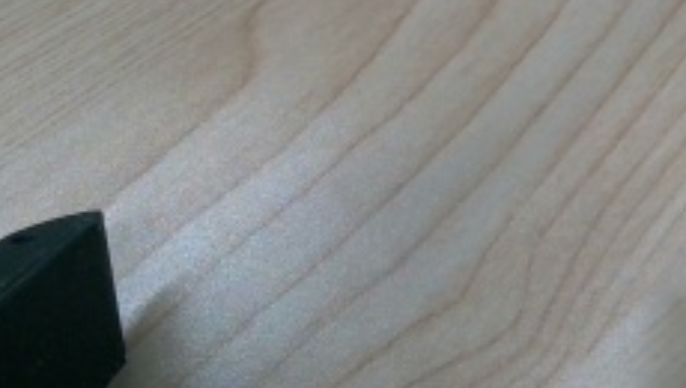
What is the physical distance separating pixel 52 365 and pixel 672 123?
10.3 centimetres

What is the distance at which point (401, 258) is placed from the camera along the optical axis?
102mm

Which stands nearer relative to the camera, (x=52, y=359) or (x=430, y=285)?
(x=52, y=359)

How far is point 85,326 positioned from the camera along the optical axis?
3.07 inches

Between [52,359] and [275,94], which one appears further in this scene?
[275,94]

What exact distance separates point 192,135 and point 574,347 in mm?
72

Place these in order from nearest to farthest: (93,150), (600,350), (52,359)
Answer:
(52,359), (600,350), (93,150)

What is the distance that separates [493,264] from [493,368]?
17 millimetres

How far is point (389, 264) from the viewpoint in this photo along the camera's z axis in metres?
0.102

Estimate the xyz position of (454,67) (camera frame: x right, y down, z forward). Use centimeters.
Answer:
(2.1, -2.3, 11.9)

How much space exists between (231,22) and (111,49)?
0.023 meters

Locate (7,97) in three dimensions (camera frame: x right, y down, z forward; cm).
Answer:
(-6.0, -1.7, 12.0)

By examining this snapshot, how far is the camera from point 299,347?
97 millimetres

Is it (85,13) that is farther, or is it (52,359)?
(85,13)

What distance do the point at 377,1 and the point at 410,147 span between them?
0.033 m

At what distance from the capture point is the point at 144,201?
4.31 inches

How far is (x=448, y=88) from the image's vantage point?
0.384 ft

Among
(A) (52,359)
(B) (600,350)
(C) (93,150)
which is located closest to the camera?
(A) (52,359)

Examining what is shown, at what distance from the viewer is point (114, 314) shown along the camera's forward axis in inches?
3.35

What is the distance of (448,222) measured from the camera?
10.5 cm

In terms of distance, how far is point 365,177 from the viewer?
0.109 metres

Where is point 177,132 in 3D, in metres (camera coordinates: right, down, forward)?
(-0.029, -0.010, 0.115)
